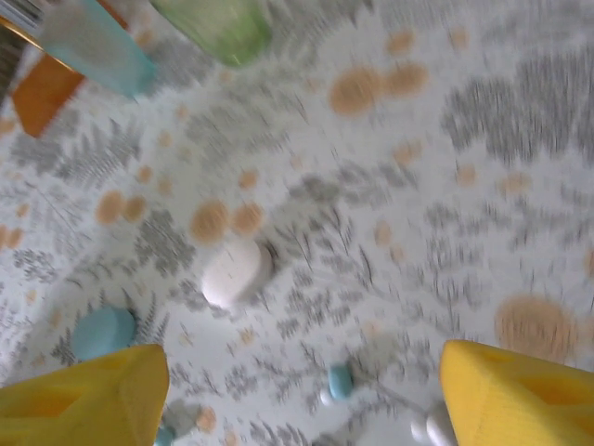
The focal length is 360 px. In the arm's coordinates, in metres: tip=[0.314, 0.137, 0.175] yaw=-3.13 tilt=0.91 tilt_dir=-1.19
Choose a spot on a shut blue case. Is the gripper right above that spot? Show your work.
Shut blue case: at (102, 332)
Spot straight below the gripper: (411, 363)
Error right in the image ≈ -0.257 m
Error up in the image ≈ 0.031 m
Image right, in the arm's axes = (cos(yaw), sin(yaw)) = (cos(-3.13), sin(-3.13)) = (-1.000, -0.012)
Image up, in the arm's axes = (-sin(yaw), cos(yaw)) = (0.012, -1.000)
Move = error right × image right + error up × image up = -0.257 × (-1.000, -0.012) + 0.031 × (0.012, -1.000) = (0.257, -0.028) m
New position = tip + move = (0.314, 0.137) + (0.257, -0.028) = (0.571, 0.109) m
Length of the move = √(0.257² + (-0.028)²) = 0.259 m
Lined up (within 0.02 m)? 0.259 ≥ 0.02, so no
